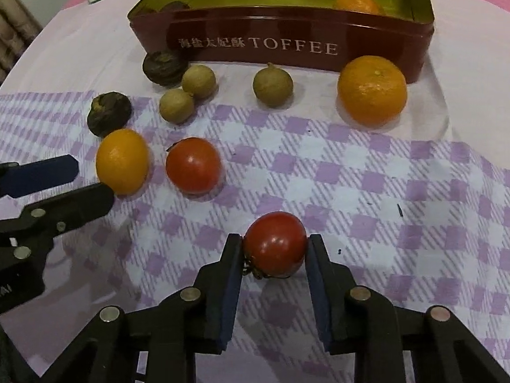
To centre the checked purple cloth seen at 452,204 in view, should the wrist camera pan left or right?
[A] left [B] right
B
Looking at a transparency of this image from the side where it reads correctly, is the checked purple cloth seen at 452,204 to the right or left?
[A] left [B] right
B
